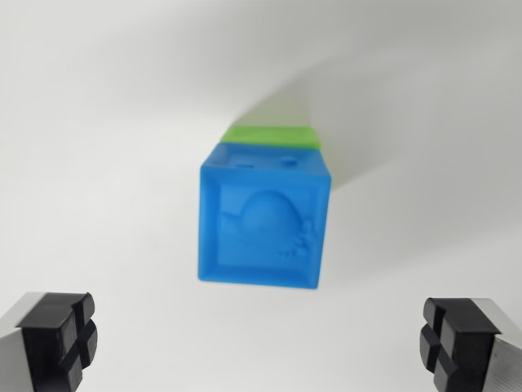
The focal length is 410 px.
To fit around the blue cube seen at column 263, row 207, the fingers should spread 5 centimetres.
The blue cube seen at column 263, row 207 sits 17 centimetres from the camera.
